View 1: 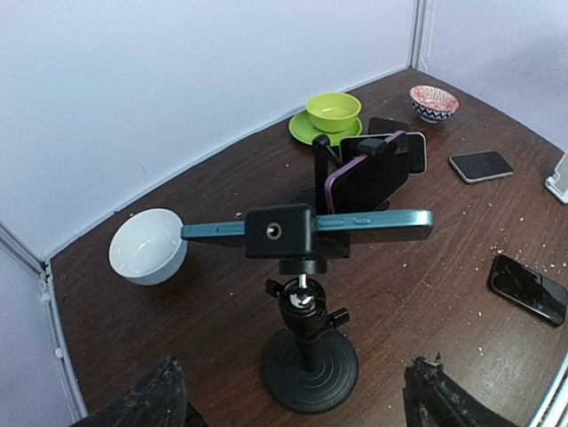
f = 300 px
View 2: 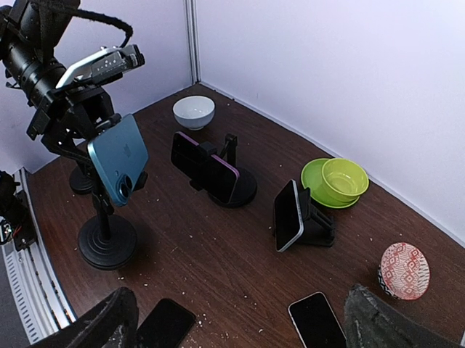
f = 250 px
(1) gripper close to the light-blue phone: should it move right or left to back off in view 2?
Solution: right
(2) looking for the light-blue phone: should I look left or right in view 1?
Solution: right
